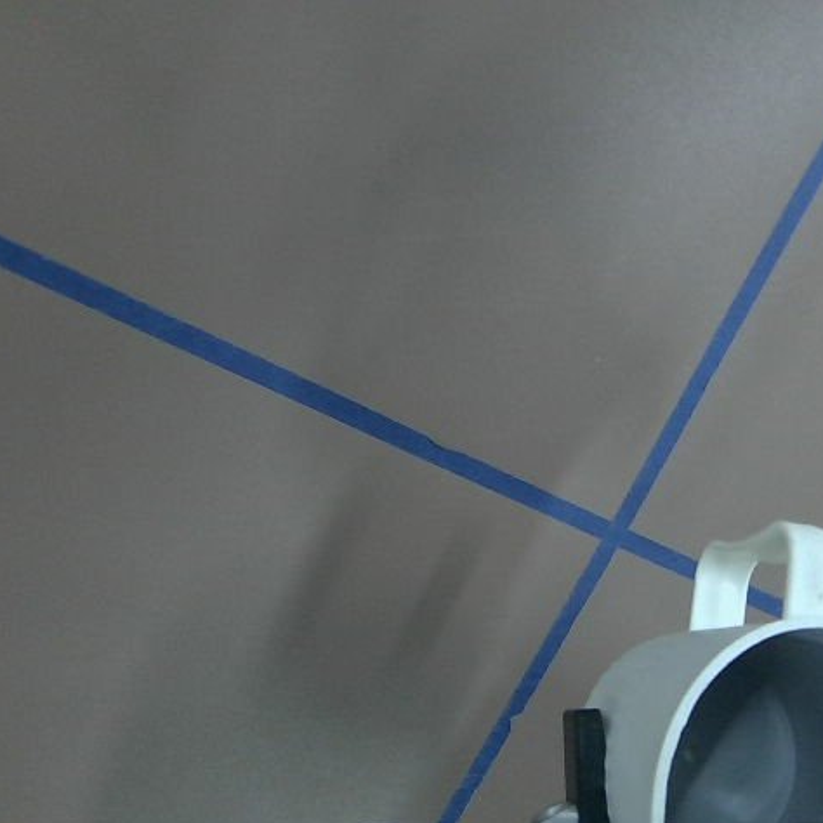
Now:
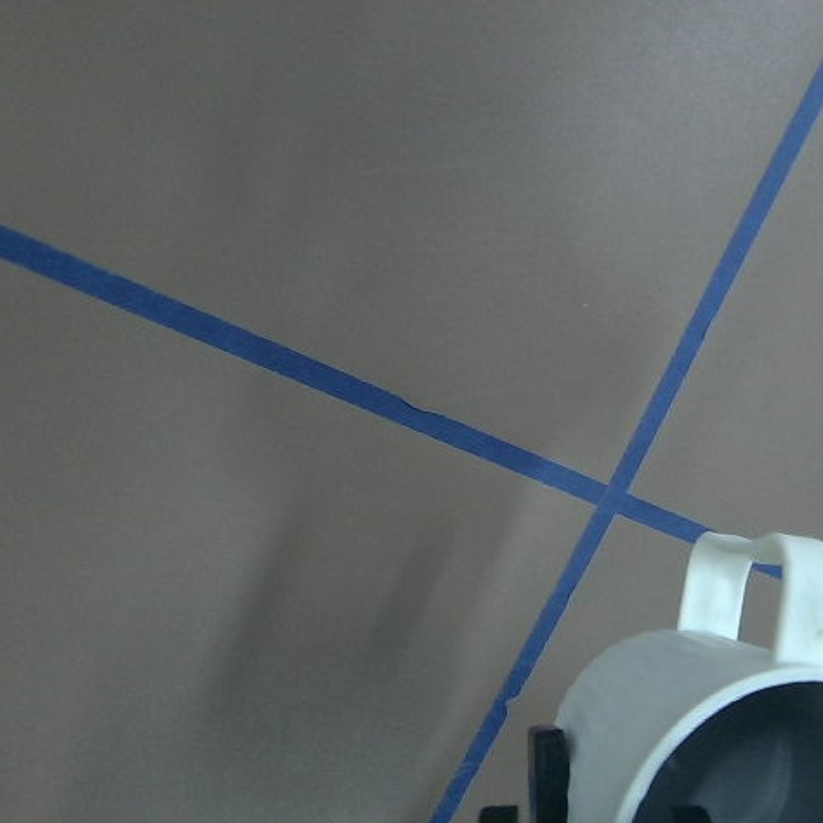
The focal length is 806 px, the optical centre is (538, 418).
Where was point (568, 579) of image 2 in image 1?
[572, 606]
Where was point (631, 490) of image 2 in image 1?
[632, 527]
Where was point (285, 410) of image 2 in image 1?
[325, 445]
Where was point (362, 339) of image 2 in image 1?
[396, 384]
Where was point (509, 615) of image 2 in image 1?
[516, 638]
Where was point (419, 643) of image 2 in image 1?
[433, 661]
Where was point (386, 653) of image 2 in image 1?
[403, 669]
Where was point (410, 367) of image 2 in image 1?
[438, 410]
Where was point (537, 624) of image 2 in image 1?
[541, 647]
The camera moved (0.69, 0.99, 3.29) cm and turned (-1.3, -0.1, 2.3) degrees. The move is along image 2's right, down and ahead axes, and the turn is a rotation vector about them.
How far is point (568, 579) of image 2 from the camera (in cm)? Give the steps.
Match in image 1: (572, 606)
Lens distortion: small
Without the rotation = (572, 606) rotated by (1.3, 0.1, -2.3) degrees = (580, 585)
Parallax in x = 580 - 568 = 12 px
Pixels from centre = 580 - 538 = 42 px
Depth = (focal length · move right - pixels from centre · move ahead) / parallax = (806 · 0.69 - 42 · 3.29) / 12 = (556.14 - 138.18) / 12 = 417.96 / 12 = 34.8 cm
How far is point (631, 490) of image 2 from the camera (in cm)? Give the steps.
Match in image 1: (632, 527)
Lens distortion: small
Without the rotation = (632, 527) rotated by (1.3, 0.1, -2.3) degrees = (637, 505)
Parallax in y = 505 - 490 = 15 px
Pixels from centre = 505 - 418 = 87 px
Depth = (focal length · move down - pixels from centre · move ahead) / parallax = (806 · 0.99 - 87 · 3.29) / 15 = (797.94 - 286.23) / 15 = 511.71 / 15 = 34.1 cm
